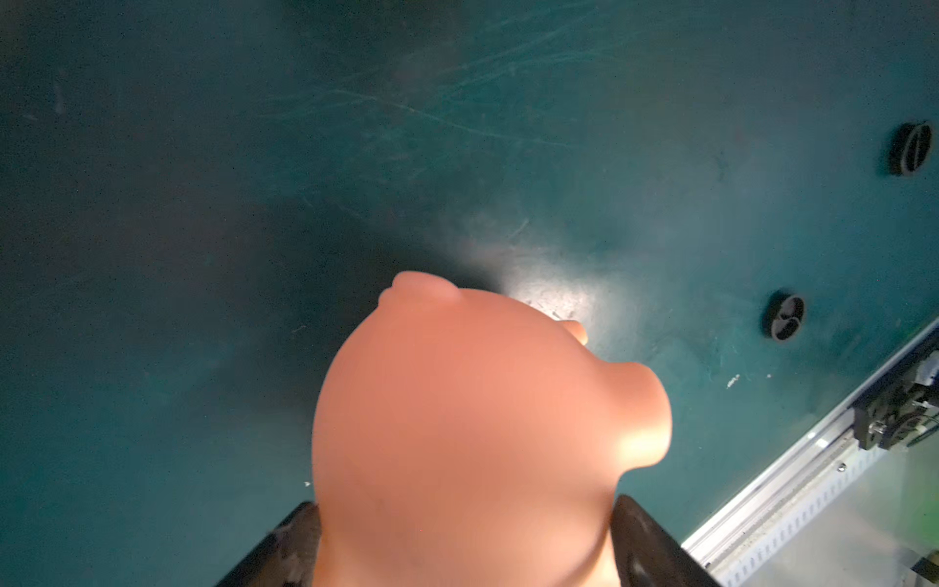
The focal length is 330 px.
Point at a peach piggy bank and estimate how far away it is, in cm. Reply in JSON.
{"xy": [480, 433], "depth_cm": 8.2}
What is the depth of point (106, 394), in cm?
12.8
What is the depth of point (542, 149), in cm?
15.6
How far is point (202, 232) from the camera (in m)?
0.123
